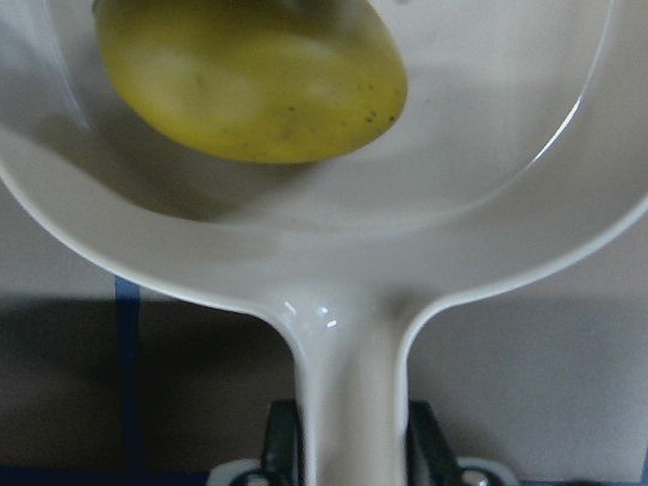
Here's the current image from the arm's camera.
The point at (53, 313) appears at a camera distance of 235 millimeters.
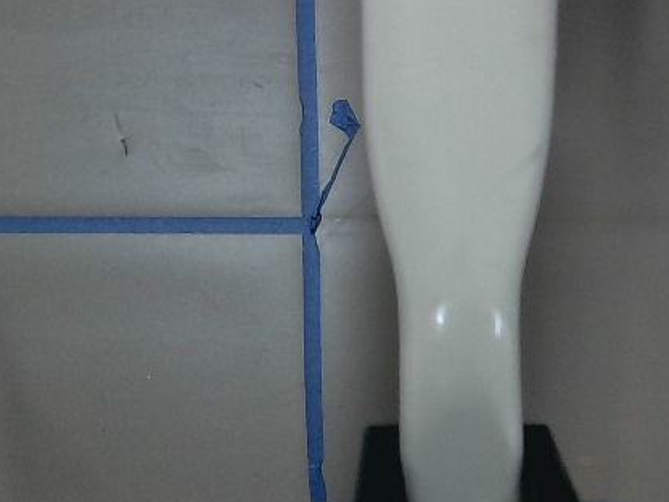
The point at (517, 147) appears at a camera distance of 140 millimeters.
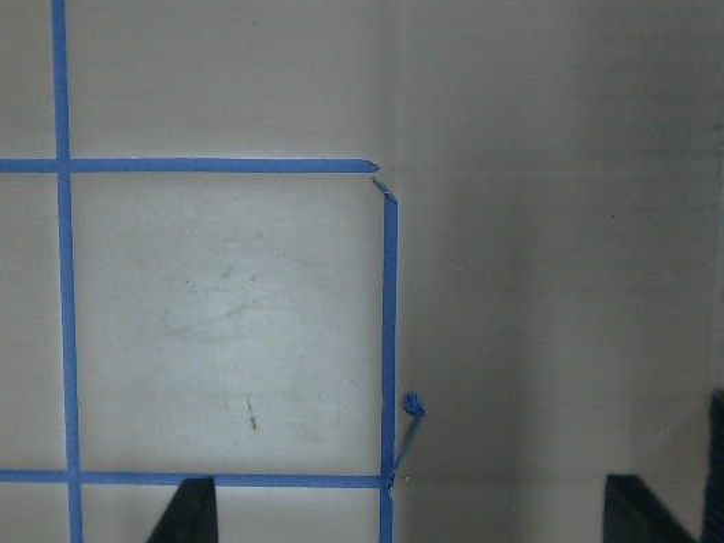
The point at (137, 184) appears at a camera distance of 466 millimeters.
